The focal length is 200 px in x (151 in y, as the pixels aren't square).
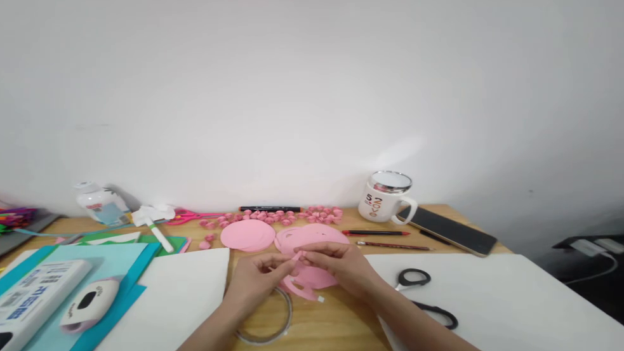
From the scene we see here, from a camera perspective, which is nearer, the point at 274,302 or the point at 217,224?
the point at 274,302

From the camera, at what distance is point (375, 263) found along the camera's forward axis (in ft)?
1.197

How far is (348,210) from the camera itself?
49.5 cm

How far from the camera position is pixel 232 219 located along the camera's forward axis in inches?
16.97

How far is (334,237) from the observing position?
0.419m

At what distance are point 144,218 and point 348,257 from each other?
0.433 metres

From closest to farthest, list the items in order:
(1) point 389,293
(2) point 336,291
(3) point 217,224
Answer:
(1) point 389,293 < (2) point 336,291 < (3) point 217,224

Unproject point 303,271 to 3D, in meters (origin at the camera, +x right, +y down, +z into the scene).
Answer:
(-0.016, 0.215, 0.338)

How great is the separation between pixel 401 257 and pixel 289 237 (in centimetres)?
20.4

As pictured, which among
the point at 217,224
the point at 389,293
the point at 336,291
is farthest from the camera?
the point at 217,224

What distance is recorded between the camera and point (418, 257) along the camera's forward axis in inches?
15.13

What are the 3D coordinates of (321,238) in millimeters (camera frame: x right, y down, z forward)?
(16, 169, 413)

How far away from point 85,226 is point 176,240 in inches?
9.57

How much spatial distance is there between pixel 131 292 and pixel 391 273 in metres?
0.399

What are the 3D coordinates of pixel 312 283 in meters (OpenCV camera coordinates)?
(-0.001, 0.230, 0.324)

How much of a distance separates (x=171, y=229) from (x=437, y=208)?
2.049 ft

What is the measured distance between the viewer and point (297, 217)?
0.455 m

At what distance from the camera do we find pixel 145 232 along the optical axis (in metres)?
0.367

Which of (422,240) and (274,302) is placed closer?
(274,302)

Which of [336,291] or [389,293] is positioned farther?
[336,291]

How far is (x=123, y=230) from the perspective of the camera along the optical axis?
37.1 centimetres

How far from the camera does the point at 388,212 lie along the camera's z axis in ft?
1.465

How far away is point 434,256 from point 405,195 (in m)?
0.145
